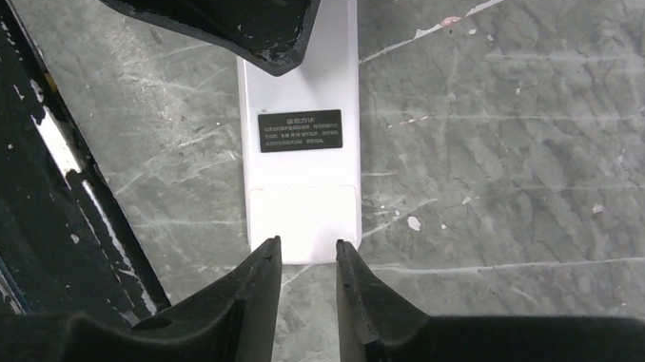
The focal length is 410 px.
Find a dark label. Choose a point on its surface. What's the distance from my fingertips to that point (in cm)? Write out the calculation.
Where the fingertips would meet: pixel (307, 248), depth ≈ 14.9 cm
Dark label: pixel (305, 129), depth ≈ 18.4 cm
Ahead = object depth − fingertip depth = 18.4 − 14.9 = 3.5 cm
Right of the fingertips ≈ -0.2 cm
Down from the fingertips ≈ -4.8 cm
Straight-line distance = √(ahead² + right² + down²) = √(3.5² + (-0.2)² + (-4.8)²) = 5.9 cm
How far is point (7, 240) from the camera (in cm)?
21.0
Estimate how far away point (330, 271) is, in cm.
21.5
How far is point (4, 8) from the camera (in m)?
0.191
